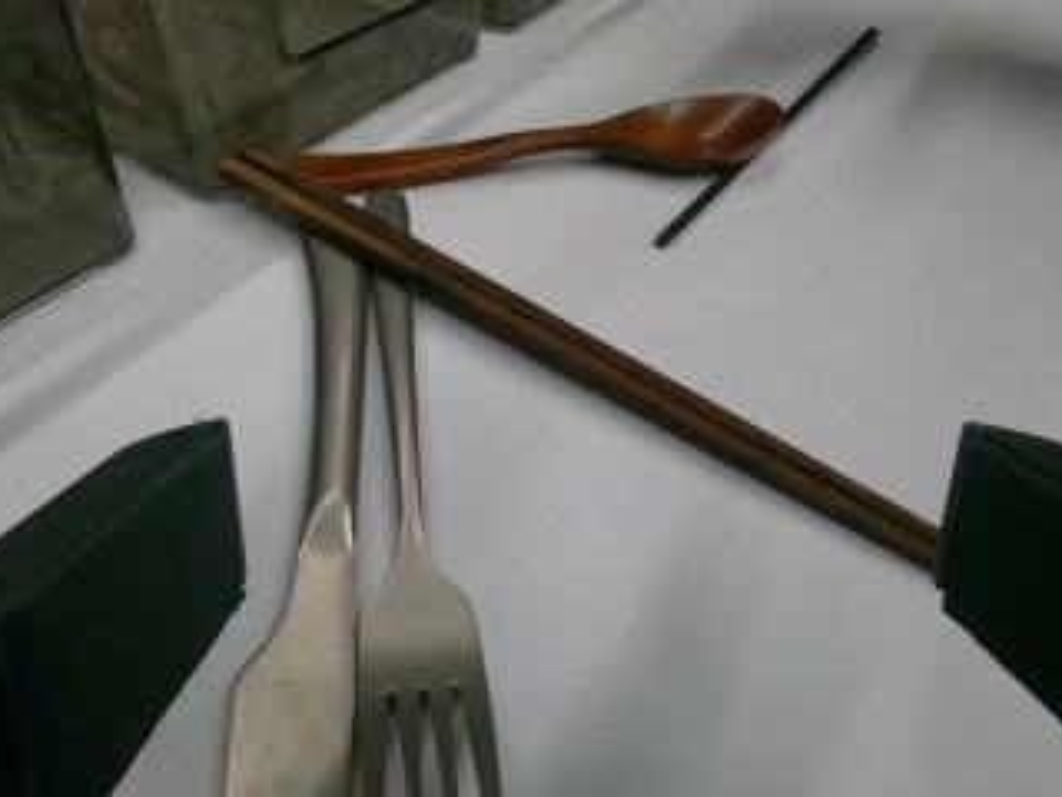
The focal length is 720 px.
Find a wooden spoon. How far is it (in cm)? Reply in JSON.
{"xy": [691, 134], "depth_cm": 25.5}
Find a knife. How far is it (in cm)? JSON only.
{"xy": [293, 705], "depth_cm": 12.6}
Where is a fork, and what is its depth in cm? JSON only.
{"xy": [419, 635], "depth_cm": 13.8}
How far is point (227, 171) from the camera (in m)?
0.211
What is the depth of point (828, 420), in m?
0.193
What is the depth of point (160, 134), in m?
0.209
